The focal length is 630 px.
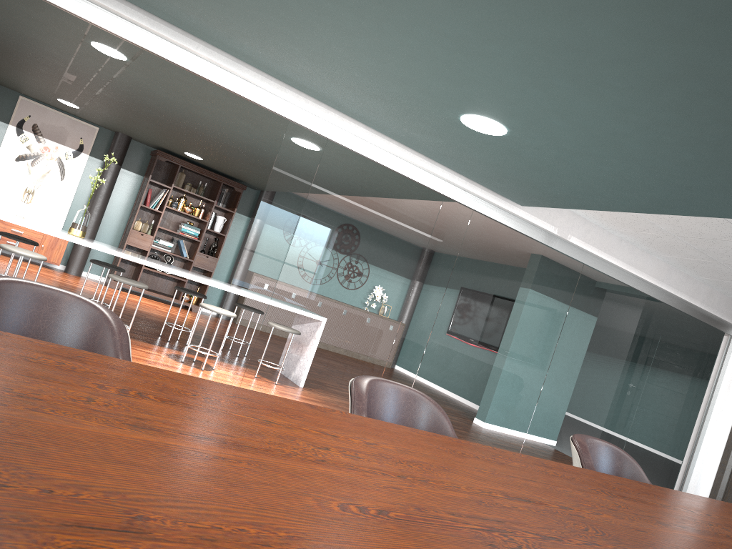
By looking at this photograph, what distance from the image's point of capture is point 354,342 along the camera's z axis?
4.31m

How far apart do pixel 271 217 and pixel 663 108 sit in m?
2.31

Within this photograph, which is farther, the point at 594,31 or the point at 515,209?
the point at 515,209

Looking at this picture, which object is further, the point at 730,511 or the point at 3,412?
the point at 730,511

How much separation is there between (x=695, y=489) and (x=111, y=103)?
7099 millimetres

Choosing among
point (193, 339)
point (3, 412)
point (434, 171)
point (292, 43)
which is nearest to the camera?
point (3, 412)

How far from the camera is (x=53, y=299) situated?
160cm

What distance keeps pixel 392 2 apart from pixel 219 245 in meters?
7.43

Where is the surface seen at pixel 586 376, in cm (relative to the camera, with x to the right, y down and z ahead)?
(191, 88, 549)

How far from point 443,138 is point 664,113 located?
148 centimetres

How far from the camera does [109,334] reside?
1576 millimetres

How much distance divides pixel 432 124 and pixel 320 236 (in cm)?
105

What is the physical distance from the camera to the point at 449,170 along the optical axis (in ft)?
14.4

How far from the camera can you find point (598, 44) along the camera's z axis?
2.07 meters

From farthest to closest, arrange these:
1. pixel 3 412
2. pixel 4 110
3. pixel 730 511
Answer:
1. pixel 4 110
2. pixel 730 511
3. pixel 3 412

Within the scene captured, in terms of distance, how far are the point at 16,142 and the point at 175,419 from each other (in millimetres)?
8547

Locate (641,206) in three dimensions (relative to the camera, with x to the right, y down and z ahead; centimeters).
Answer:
(160, -40, 367)

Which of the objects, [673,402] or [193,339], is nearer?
[673,402]

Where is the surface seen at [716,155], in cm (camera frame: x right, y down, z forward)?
(144, -49, 261)

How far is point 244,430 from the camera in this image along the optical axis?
1.12 m

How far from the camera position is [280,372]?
13.4ft

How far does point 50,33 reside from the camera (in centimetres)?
447

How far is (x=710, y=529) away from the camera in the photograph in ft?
5.82
